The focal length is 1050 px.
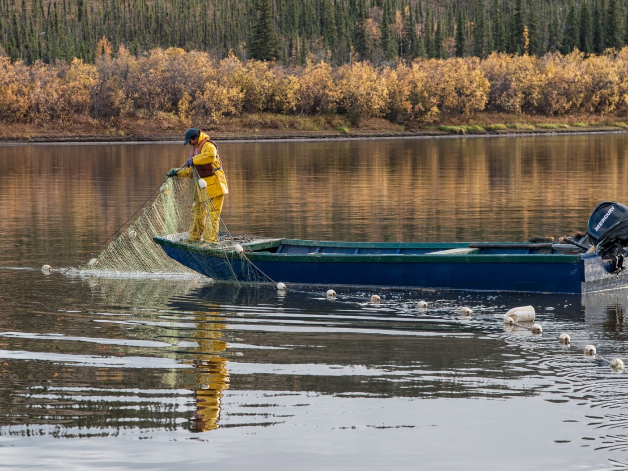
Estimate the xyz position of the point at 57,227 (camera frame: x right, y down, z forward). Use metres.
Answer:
(-7.62, -0.26, 30.82)

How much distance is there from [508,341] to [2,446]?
305 inches

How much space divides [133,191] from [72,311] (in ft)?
89.1

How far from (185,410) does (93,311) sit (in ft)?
21.7

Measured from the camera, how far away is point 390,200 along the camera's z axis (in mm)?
38856

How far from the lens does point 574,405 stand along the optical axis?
11675 millimetres

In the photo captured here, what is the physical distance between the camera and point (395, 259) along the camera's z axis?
19.4 meters

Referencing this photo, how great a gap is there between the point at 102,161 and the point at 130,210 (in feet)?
120

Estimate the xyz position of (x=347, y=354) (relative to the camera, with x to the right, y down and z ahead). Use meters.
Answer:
(0.45, 1.61, 14.19)

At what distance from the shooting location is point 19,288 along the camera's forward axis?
65.6 feet

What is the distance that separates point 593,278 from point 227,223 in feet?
48.3

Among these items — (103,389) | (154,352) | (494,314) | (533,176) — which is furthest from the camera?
(533,176)

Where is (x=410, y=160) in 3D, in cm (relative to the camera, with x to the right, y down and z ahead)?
(614, -477, 6788)

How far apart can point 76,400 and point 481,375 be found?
4924mm

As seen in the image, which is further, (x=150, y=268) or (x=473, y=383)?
(x=150, y=268)

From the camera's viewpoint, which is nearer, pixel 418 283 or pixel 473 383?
pixel 473 383

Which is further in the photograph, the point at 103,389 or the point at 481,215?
the point at 481,215

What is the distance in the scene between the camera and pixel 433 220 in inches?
1240

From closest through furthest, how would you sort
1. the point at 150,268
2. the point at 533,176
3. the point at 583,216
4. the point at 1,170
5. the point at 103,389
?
the point at 103,389, the point at 150,268, the point at 583,216, the point at 533,176, the point at 1,170

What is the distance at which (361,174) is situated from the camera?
54.0m

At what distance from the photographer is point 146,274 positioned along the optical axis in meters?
22.4

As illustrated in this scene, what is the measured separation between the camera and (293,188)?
1800 inches

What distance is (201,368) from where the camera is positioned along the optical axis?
13466 millimetres
